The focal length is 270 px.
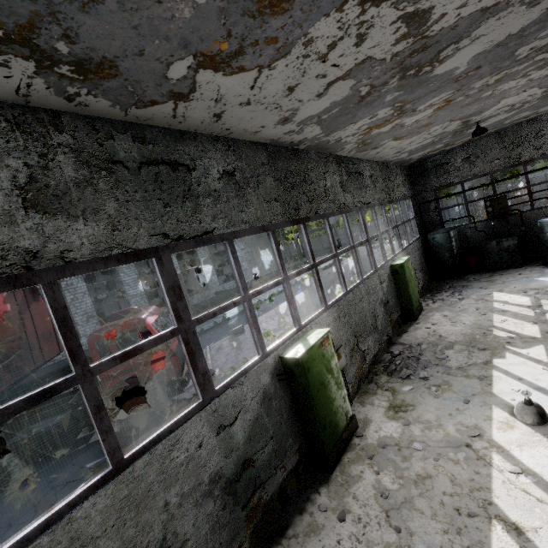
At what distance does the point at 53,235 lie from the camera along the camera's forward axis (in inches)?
120

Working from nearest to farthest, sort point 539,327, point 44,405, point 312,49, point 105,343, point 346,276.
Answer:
point 312,49
point 539,327
point 44,405
point 105,343
point 346,276

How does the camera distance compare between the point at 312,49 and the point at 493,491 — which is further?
the point at 493,491

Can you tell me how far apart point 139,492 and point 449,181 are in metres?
18.6

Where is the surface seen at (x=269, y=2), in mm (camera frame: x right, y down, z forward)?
(-46, -2637, 2666)

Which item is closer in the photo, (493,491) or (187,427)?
(187,427)

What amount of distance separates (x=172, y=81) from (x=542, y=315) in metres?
12.0

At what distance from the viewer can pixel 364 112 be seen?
20.2 feet

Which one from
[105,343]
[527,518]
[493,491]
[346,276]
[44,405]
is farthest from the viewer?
[346,276]

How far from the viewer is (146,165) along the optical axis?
4.00m

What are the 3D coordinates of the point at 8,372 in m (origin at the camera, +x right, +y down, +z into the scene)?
(-7.59, 2.82, 7.82)

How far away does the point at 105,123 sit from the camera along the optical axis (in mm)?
3660

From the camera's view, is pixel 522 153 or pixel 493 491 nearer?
pixel 493 491

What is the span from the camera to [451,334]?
9398mm

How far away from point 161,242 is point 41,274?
1.43 m

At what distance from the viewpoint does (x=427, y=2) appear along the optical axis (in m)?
3.29

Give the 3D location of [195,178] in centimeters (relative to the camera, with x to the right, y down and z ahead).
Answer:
(-132, -161, 462)

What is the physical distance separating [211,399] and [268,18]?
4.91 metres

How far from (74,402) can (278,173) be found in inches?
384

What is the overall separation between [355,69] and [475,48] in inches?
92.6

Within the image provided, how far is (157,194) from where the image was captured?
4066 millimetres

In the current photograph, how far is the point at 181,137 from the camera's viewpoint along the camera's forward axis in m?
4.54

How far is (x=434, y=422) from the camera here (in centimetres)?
593
